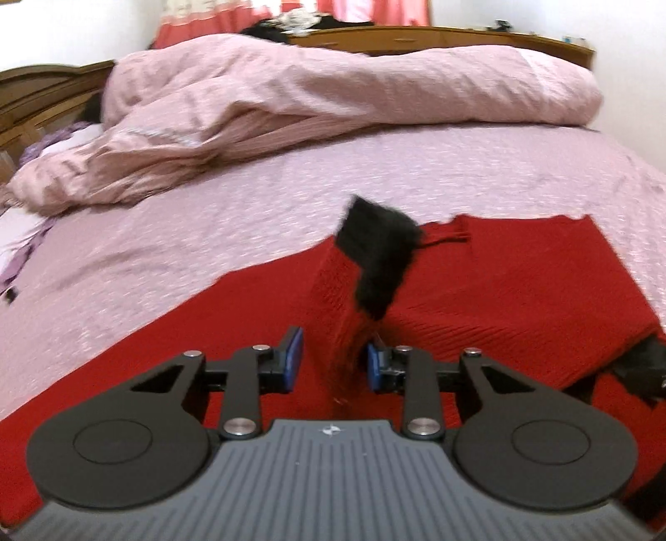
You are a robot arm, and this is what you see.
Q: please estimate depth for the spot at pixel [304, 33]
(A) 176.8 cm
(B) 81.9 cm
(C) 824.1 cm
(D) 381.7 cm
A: (A)
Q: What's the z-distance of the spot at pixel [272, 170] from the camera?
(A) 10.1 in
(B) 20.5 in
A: (B)
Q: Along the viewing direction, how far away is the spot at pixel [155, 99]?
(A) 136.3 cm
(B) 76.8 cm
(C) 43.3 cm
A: (B)
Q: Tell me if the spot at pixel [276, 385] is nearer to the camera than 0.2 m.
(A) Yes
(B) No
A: (A)
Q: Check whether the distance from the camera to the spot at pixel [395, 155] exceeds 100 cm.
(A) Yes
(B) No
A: (B)
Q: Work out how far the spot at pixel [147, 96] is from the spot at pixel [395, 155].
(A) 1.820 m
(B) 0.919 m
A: (B)
